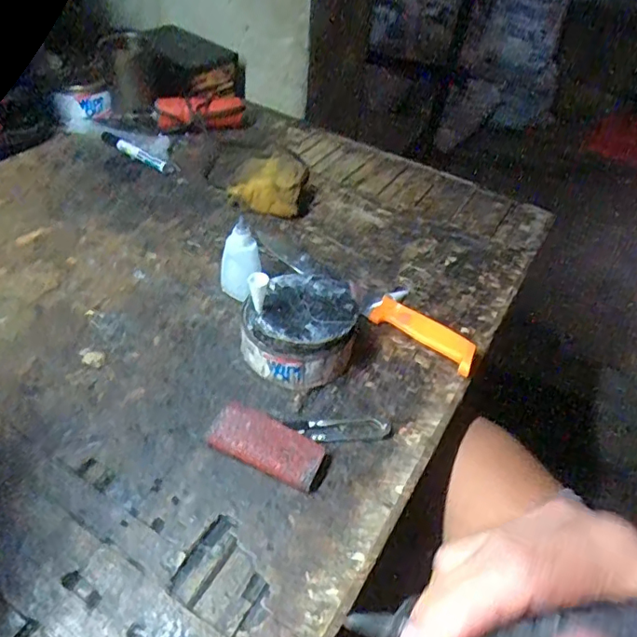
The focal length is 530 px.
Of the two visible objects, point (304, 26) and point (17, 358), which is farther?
point (304, 26)

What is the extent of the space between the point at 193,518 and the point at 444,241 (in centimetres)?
45.2

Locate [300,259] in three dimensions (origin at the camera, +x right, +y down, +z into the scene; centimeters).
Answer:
(-2.1, -6.8, 61.6)

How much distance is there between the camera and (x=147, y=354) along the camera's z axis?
1.638 feet

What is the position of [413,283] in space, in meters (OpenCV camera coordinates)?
(0.108, -0.040, 0.610)

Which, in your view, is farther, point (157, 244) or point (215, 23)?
point (215, 23)

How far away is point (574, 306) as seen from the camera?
1.551 ft

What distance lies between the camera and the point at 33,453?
0.417 meters

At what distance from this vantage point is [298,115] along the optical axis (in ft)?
3.023

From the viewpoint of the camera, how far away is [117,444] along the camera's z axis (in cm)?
42.9

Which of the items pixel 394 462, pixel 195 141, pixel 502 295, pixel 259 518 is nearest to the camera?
pixel 259 518

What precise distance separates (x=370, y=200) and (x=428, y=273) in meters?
0.161

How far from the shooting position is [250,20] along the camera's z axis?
84.7 centimetres

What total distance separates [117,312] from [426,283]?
33.6 cm

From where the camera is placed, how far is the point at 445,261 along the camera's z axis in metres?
0.647

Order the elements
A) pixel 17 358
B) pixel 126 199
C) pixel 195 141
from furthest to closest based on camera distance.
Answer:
pixel 195 141 > pixel 126 199 > pixel 17 358

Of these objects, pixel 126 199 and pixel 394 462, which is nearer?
pixel 394 462

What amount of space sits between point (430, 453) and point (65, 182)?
0.574 meters

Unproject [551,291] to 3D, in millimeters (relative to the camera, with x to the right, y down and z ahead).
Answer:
(208, -24, 475)

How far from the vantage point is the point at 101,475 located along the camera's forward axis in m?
0.409

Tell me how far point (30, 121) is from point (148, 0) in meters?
0.330

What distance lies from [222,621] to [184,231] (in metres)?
0.430

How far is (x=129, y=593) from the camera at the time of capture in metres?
0.350
